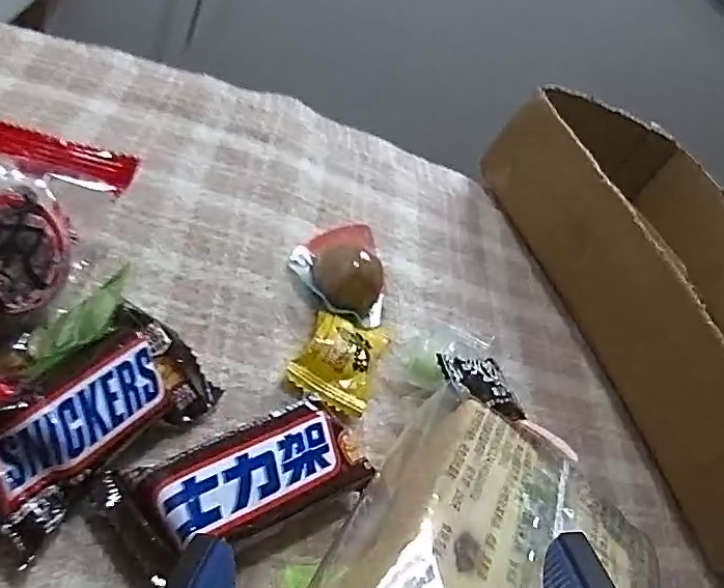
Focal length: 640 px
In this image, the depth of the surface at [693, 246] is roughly 15.5 inches.
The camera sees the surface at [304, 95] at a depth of 28.3 inches.
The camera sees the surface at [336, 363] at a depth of 7.9 inches.
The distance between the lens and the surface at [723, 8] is 24.0 inches.
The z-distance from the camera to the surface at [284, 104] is 12.0 inches.
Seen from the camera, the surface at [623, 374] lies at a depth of 10.6 inches.
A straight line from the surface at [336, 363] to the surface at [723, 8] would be 27.3 inches long.
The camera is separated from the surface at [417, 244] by 11.0 inches.
